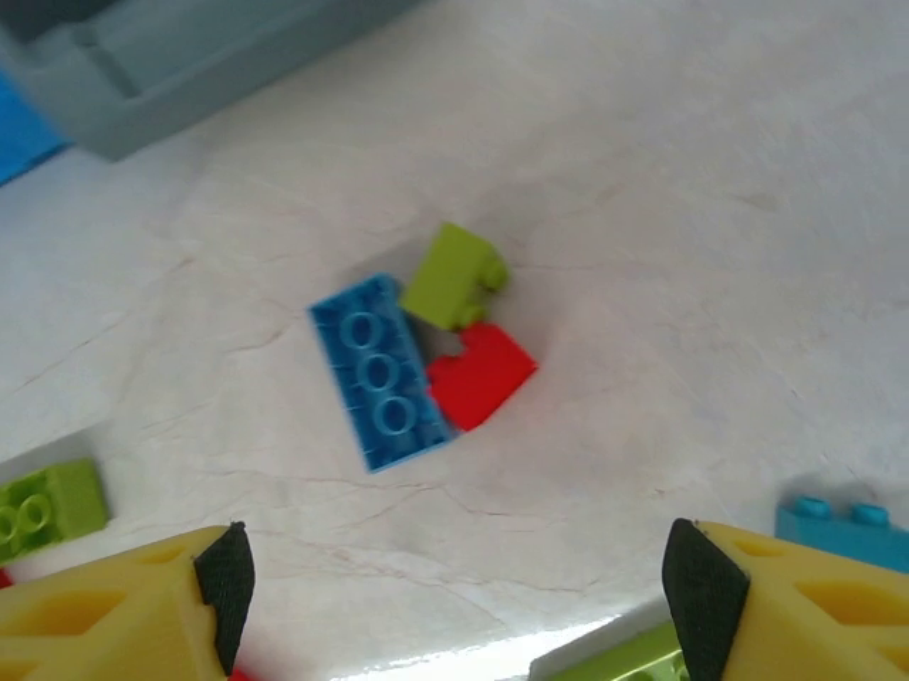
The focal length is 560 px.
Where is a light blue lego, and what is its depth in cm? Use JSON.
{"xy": [361, 325], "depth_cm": 19.8}
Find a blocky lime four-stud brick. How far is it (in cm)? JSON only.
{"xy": [462, 268], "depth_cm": 17.9}
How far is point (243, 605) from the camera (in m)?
0.090
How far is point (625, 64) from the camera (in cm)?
20.1
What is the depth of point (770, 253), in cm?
18.7
